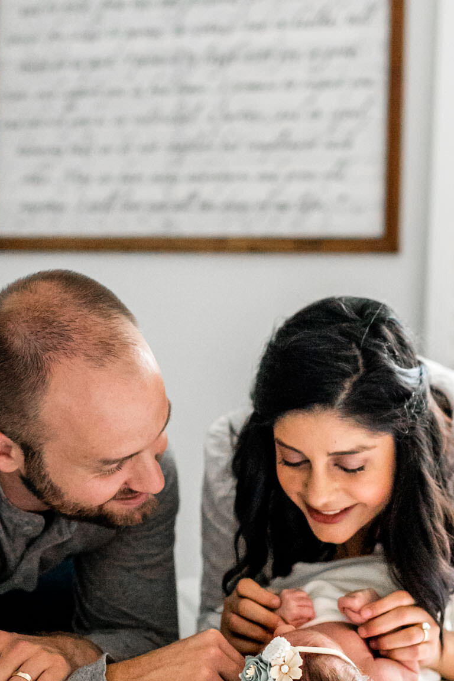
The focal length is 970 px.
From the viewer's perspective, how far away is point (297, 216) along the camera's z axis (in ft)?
7.68

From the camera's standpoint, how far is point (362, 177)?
230 centimetres

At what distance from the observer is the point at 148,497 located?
4.44ft

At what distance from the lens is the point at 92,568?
1556 mm

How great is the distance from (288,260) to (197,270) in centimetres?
23

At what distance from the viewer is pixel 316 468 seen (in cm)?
134

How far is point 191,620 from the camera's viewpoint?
1.82 m

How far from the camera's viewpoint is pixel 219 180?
2396 mm

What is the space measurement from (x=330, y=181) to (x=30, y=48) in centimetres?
87

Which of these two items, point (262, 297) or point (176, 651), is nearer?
point (176, 651)

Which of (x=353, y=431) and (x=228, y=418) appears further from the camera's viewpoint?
(x=228, y=418)

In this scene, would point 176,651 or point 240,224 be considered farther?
point 240,224

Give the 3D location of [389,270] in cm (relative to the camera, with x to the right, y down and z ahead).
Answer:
(38, -16, 229)

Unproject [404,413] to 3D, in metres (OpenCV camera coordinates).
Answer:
(0.25, 0.11, 1.39)

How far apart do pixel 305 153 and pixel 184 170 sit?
0.31m

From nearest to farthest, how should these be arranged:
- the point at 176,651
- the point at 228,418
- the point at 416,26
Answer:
the point at 176,651
the point at 228,418
the point at 416,26

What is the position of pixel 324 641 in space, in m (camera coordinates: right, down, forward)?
(0.13, 0.40, 1.28)

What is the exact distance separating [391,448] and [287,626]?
0.97 feet

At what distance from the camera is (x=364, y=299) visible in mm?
1461

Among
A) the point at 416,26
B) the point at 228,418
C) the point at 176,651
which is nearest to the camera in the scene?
the point at 176,651

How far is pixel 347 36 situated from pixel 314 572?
1327 mm

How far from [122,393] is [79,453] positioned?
0.10 m

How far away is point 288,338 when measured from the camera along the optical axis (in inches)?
56.0
